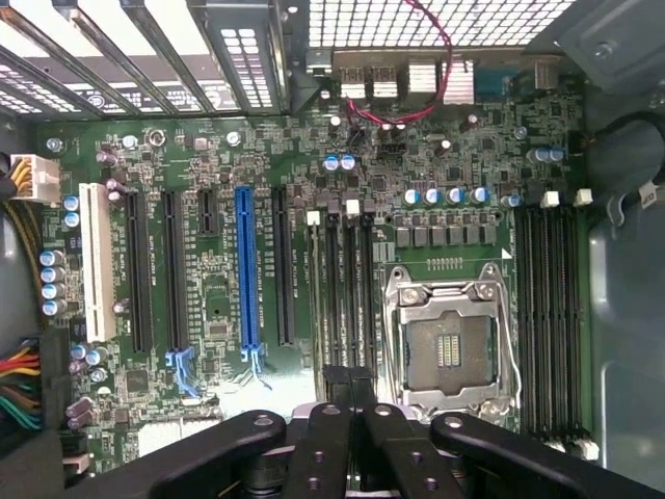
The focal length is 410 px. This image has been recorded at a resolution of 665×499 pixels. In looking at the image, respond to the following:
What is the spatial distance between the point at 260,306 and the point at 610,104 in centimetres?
22.9

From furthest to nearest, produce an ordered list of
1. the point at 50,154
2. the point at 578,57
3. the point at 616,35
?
the point at 50,154 → the point at 578,57 → the point at 616,35

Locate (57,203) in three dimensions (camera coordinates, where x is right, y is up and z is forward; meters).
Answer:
(-0.155, 0.029, 0.229)

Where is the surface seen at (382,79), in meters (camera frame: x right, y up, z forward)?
(0.028, 0.097, 0.226)

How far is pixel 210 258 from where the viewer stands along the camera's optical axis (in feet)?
0.78

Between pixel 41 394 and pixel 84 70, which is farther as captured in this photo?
pixel 41 394

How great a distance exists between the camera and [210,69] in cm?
17.7

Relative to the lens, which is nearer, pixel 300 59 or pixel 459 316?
pixel 300 59

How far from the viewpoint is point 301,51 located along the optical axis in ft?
0.67

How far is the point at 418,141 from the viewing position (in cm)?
24.5

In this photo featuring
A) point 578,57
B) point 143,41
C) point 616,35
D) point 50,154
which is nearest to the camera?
point 143,41

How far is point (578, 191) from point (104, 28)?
0.25 meters

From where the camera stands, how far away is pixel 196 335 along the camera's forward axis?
0.24m

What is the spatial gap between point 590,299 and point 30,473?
318 mm

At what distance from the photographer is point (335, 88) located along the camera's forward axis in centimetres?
23.6

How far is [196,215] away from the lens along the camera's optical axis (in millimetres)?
237

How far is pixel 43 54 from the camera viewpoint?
0.16 metres

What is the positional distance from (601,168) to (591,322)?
0.09 m

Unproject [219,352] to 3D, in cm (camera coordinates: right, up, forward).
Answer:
(-6.6, -5.8, 23.9)

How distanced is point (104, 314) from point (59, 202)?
0.07m

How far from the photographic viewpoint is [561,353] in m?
0.25

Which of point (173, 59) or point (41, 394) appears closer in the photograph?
point (173, 59)

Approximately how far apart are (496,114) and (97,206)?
236 millimetres
